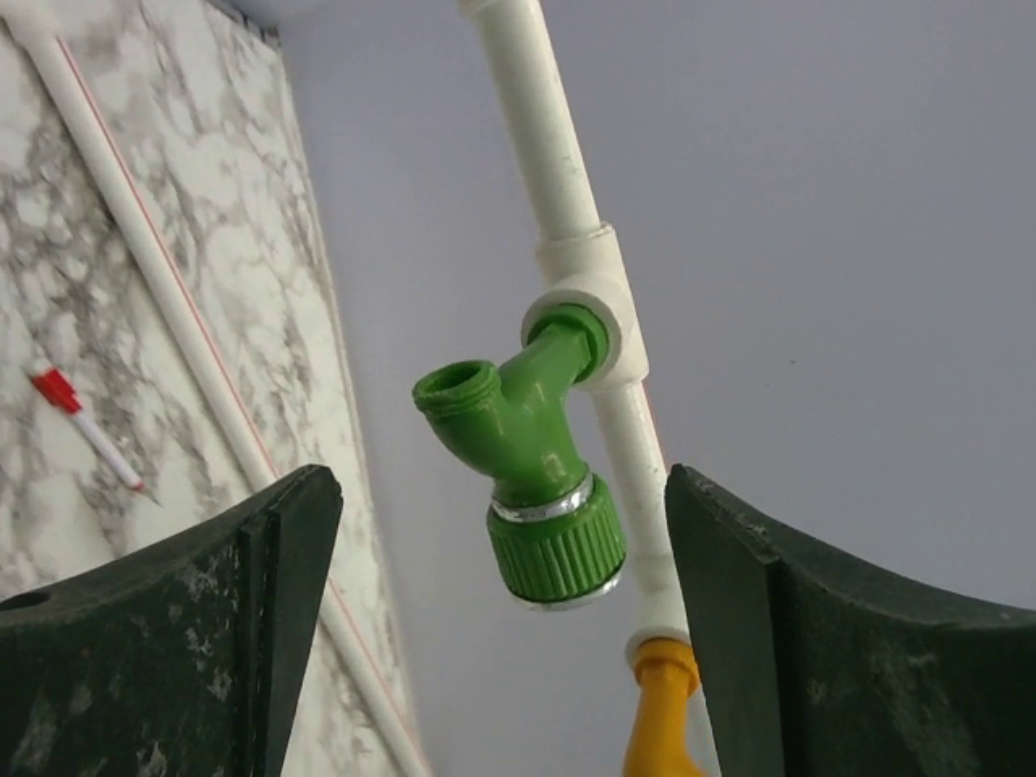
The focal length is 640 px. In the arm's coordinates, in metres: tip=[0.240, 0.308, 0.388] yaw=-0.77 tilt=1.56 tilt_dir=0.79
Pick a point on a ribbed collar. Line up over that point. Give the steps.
Ribbed collar: at (556, 552)
Going straight down, the gripper lands at: (491, 477)
Gap right in the picture ≈ 0.033 m
Gap up in the picture ≈ -0.005 m
Picture right, in the arm's axes = (cos(yaw), sin(yaw)) = (cos(-0.77), sin(-0.77)) = (0.718, -0.696)
Picture up, in the arm's axes = (-sin(yaw), cos(yaw)) = (0.696, 0.718)
Move = gap right * picture right + gap up * picture up = 0.033 * (0.718, -0.696) + (-0.005) * (0.696, 0.718) = (0.020, -0.027) m
New position = tip + move = (0.240, 0.308) + (0.020, -0.027) = (0.260, 0.281) m
Distance to move = sqrt(0.020^2 + (-0.027)^2) = 0.034 m
Lined up before moving (within 0.02 m)? 0.034 >= 0.02, so no
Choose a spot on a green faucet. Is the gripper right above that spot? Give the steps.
Green faucet: at (526, 429)
Going straight down, the gripper lands at: (491, 477)
Gap right in the picture ≈ 0.002 m
Gap up in the picture ≈ 0.013 m
Picture right, in the arm's axes = (cos(yaw), sin(yaw)) = (cos(-0.77), sin(-0.77)) = (0.718, -0.696)
Picture up, in the arm's axes = (-sin(yaw), cos(yaw)) = (0.696, 0.718)
Move = gap right * picture right + gap up * picture up = 0.002 * (0.718, -0.696) + 0.013 * (0.696, 0.718) = (0.010, 0.008) m
New position = tip + move = (0.240, 0.308) + (0.010, 0.008) = (0.250, 0.316) m
Distance to move = sqrt(0.010^2 + 0.008^2) = 0.013 m
Lined up (within 0.02 m)? 0.013 < 0.02, so yes
